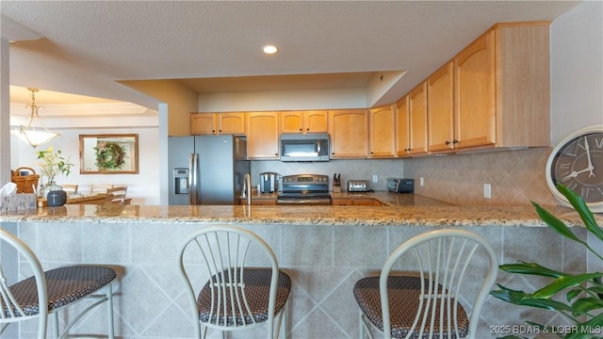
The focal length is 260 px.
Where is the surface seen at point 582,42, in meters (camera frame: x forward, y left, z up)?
(1.31, -1.42, 0.64)

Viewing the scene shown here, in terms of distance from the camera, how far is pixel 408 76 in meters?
2.36

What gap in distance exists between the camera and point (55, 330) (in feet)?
4.54

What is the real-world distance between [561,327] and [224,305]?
1.60m

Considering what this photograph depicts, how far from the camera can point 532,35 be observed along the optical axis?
1492 mm

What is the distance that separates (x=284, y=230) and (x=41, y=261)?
4.64 feet

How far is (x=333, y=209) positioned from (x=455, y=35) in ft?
4.38

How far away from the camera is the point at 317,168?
389cm

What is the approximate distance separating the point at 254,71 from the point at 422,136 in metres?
1.67

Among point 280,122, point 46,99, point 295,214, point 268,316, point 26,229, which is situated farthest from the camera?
point 46,99

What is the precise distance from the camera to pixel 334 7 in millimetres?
1362

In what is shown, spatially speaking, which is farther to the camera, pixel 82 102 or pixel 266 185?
pixel 82 102

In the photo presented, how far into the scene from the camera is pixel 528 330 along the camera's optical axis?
1315 mm

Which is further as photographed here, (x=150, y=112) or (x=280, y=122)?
(x=150, y=112)

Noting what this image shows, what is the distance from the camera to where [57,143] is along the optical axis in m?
5.48

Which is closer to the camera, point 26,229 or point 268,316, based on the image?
point 268,316

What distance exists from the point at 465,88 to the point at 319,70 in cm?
111

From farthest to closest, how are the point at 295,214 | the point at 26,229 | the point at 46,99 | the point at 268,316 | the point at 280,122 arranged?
the point at 46,99 → the point at 280,122 → the point at 26,229 → the point at 295,214 → the point at 268,316

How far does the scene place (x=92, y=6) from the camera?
4.41 ft

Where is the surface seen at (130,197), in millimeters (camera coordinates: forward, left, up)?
(5344, 3501, -569)

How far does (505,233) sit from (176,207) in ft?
5.84

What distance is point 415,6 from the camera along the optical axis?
1.36 meters

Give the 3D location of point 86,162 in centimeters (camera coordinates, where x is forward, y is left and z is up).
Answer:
(541, 446, 15)
